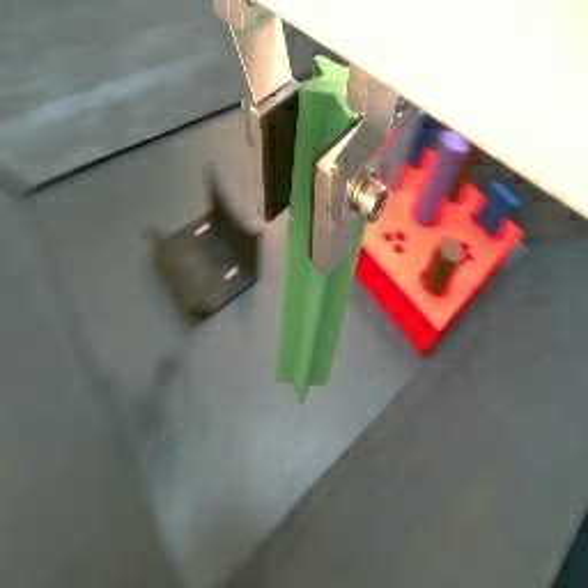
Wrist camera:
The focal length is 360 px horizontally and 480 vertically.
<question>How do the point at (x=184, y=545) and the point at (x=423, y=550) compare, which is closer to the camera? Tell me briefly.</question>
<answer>The point at (x=423, y=550), I think.</answer>
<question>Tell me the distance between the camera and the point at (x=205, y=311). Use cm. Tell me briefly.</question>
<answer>Looks like 46.6cm.</answer>
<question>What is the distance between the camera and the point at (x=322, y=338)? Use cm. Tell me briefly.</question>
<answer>It's about 19.6cm away.</answer>
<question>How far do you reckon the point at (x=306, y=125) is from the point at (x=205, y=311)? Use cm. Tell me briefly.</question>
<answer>approx 36.0cm</answer>
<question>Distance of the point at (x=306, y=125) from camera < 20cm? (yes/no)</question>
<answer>Yes</answer>
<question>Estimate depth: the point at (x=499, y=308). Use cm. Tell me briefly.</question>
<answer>Roughly 48.6cm.</answer>
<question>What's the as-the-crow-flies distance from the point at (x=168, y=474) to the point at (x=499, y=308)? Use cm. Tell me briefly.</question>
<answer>Roughly 44.8cm in a straight line.</answer>
